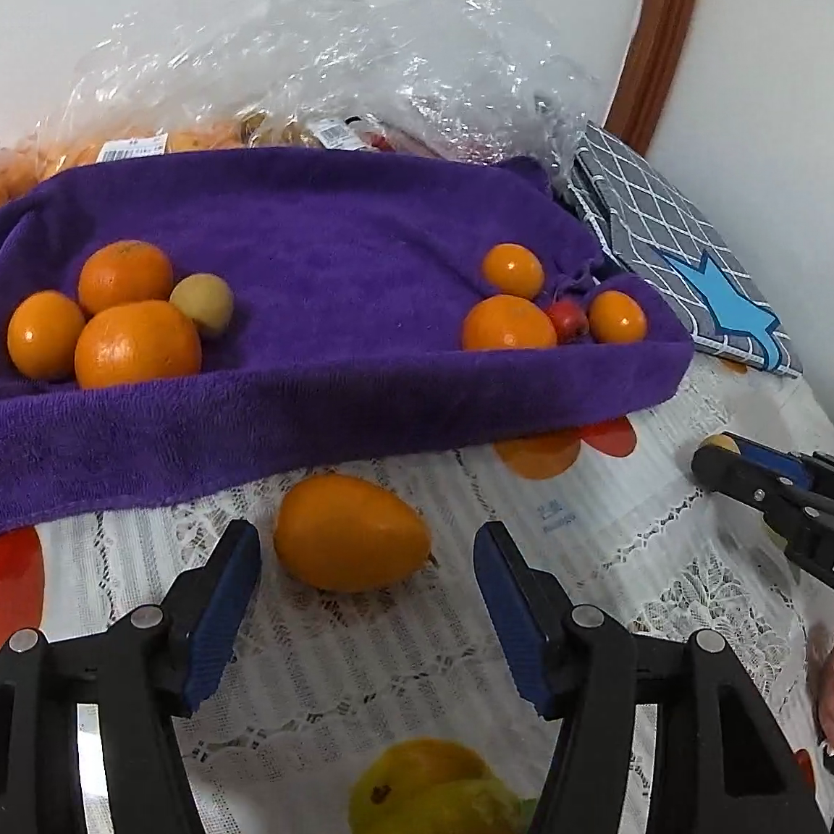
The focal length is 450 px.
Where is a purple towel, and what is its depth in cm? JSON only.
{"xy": [302, 261], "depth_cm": 21.7}
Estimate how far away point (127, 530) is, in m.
0.119
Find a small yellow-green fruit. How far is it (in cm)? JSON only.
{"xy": [203, 305], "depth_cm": 15.4}
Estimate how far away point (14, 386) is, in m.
0.120
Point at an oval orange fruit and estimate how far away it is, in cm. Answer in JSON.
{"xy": [351, 533], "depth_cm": 10.7}
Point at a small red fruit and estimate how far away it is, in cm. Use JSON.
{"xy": [568, 321], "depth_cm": 18.8}
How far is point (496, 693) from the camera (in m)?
0.106
